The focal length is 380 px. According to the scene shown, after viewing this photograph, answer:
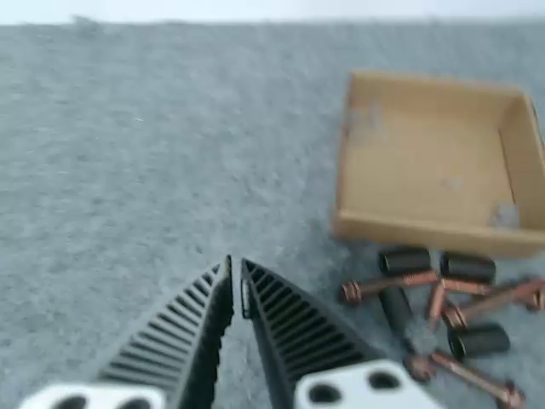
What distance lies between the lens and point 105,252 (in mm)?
302

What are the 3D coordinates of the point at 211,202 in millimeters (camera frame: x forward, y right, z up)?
(321, -50, 4)

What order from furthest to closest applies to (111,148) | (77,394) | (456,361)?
(111,148)
(456,361)
(77,394)

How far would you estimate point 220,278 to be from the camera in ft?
0.37

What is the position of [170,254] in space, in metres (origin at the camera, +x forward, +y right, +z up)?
(0.299, -0.078, -0.036)

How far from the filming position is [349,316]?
273 millimetres

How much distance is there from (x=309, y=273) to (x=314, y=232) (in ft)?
0.11

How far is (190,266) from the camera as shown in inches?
11.57

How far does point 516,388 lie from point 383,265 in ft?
0.36

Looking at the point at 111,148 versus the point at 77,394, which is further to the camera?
the point at 111,148

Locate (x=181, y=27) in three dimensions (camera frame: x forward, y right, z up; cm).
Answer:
(43.6, -10.1, 20.3)

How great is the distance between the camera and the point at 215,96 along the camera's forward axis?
0.38 metres

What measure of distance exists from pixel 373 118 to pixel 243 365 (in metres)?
0.24

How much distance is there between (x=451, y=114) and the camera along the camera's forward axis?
352 mm

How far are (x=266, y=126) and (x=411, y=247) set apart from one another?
0.17 metres

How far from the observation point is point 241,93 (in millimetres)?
384

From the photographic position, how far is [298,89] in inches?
15.25

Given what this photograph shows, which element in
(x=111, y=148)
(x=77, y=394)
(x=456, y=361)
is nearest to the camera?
(x=77, y=394)

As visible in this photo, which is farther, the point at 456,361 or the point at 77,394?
the point at 456,361

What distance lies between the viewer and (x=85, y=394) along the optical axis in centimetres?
7.1

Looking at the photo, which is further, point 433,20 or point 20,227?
point 433,20

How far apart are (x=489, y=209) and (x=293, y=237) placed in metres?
0.16

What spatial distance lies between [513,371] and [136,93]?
0.40 m
